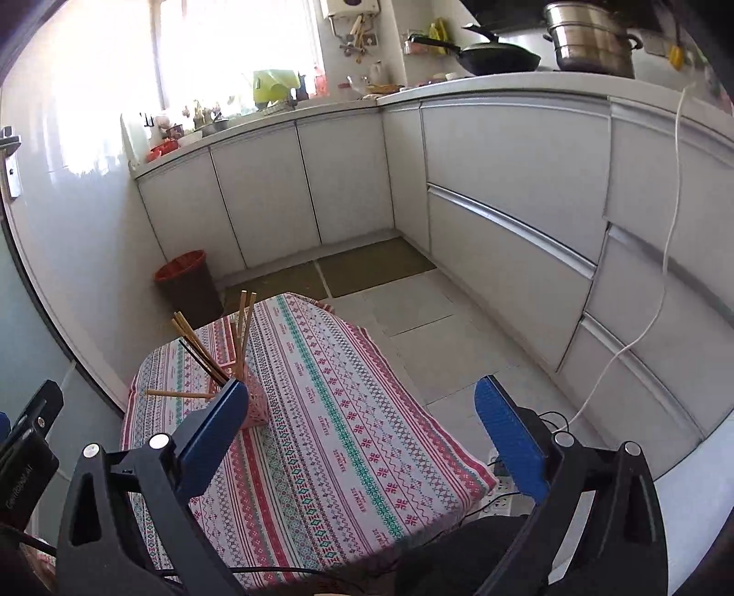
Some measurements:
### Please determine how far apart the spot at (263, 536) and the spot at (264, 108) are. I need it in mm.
1952 millimetres

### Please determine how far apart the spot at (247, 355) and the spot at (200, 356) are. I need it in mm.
187 millimetres

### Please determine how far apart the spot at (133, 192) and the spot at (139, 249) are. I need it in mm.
277 millimetres

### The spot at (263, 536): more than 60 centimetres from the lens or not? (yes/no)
no

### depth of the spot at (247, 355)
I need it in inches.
23.3 inches

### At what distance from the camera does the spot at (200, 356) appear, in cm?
40.7 centimetres

